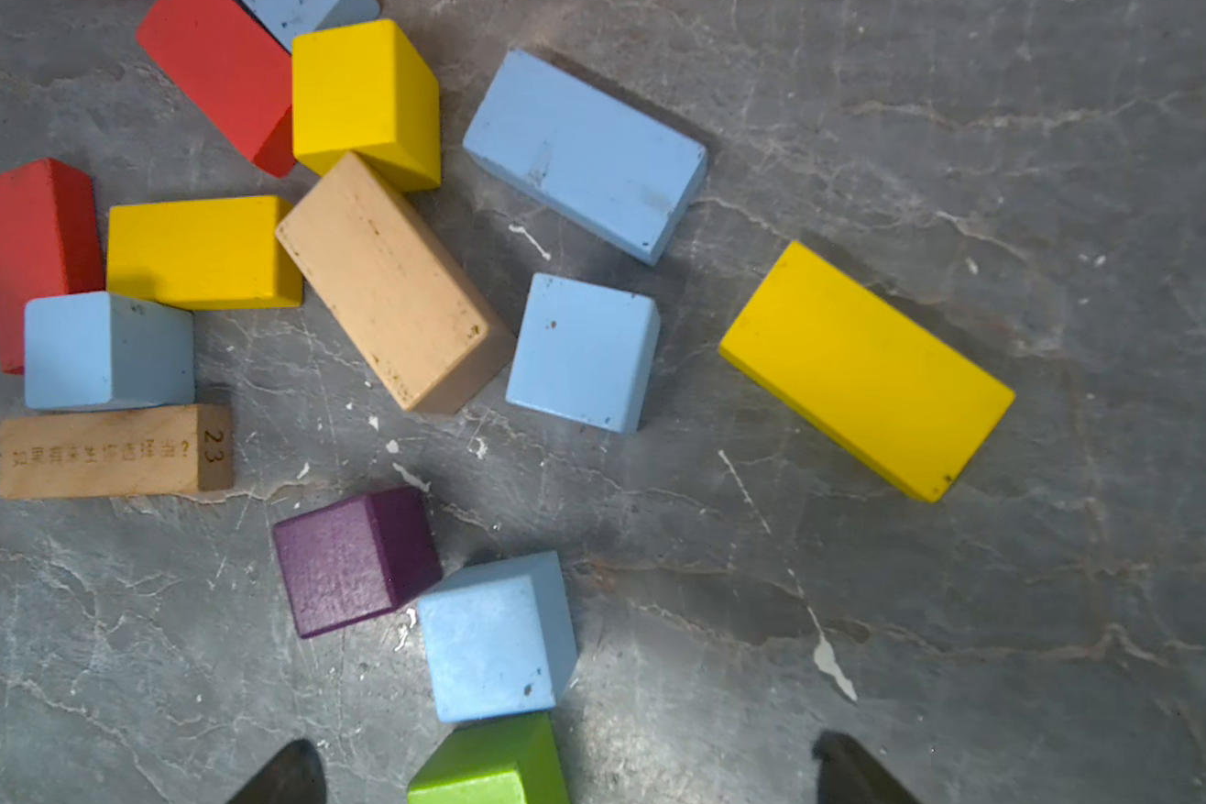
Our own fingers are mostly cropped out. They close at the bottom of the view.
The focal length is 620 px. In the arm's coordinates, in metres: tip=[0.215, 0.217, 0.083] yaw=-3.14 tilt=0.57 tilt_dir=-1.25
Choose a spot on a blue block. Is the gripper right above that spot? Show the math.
Blue block: pixel (498, 631)
Spot straight below the gripper: (623, 634)
Error right in the picture ≈ -0.027 m
Error up in the picture ≈ 0.007 m
Picture right, in the arm's axes = (cos(yaw), sin(yaw)) = (cos(-3.14), sin(-3.14)) = (-1.000, -0.002)
Picture up, in the arm's axes = (-sin(yaw), cos(yaw)) = (0.002, -1.000)
Move = error right · picture right + error up · picture up = -0.027 · (-1.000, -0.002) + 0.007 · (0.002, -1.000) = (0.027, -0.007) m
New position = tip + move = (0.215, 0.217) + (0.027, -0.007) = (0.242, 0.210) m
Distance to move = √(0.027² + (-0.007)²) = 0.028 m
Lined up (within 0.02 m)? 0.028 ≥ 0.02, so no
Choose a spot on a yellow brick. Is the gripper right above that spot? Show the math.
Yellow brick: pixel (876, 382)
Spot straight below the gripper: (623, 634)
Error right in the picture ≈ 0.061 m
Error up in the picture ≈ 0.062 m
Picture right, in the arm's axes = (cos(yaw), sin(yaw)) = (cos(-3.14), sin(-3.14)) = (-1.000, -0.002)
Picture up, in the arm's axes = (-sin(yaw), cos(yaw)) = (0.002, -1.000)
Move = error right · picture right + error up · picture up = 0.061 · (-1.000, -0.002) + 0.062 · (0.002, -1.000) = (-0.061, -0.062) m
New position = tip + move = (0.215, 0.217) + (-0.061, -0.062) = (0.154, 0.155) m
Distance to move = √((-0.061)² + (-0.062)²) = 0.087 m
Lined up (within 0.02 m)? 0.087 ≥ 0.02, so no
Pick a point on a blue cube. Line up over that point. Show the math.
Blue cube: pixel (589, 333)
Spot straight below the gripper: (623, 634)
Error right in the picture ≈ -0.005 m
Error up in the picture ≈ 0.072 m
Picture right, in the arm's axes = (cos(yaw), sin(yaw)) = (cos(-3.14), sin(-3.14)) = (-1.000, -0.002)
Picture up, in the arm's axes = (-sin(yaw), cos(yaw)) = (0.002, -1.000)
Move = error right · picture right + error up · picture up = -0.005 · (-1.000, -0.002) + 0.072 · (0.002, -1.000) = (0.005, -0.072) m
New position = tip + move = (0.215, 0.217) + (0.005, -0.072) = (0.220, 0.145) m
Distance to move = √(0.005² + (-0.072)²) = 0.072 m
Lined up to begin with (within 0.02 m)? 0.072 ≥ 0.02, so no
